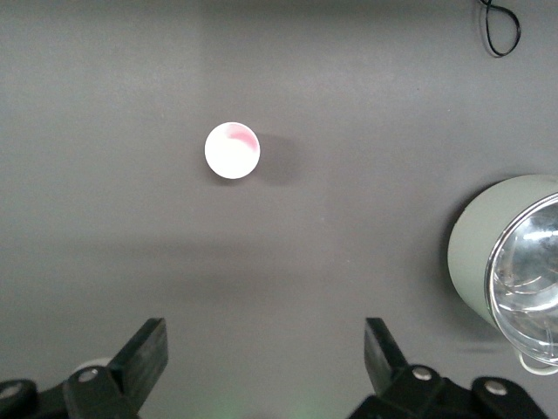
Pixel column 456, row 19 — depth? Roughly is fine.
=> about 50 centimeters
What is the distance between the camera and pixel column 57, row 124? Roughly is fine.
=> about 55 centimeters
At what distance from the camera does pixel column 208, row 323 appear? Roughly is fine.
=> about 61 centimeters
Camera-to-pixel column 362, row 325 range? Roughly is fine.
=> about 60 centimeters
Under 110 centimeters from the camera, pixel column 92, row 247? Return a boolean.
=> true
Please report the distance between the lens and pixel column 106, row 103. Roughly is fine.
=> about 54 centimeters
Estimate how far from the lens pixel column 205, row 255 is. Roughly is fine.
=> about 59 centimeters
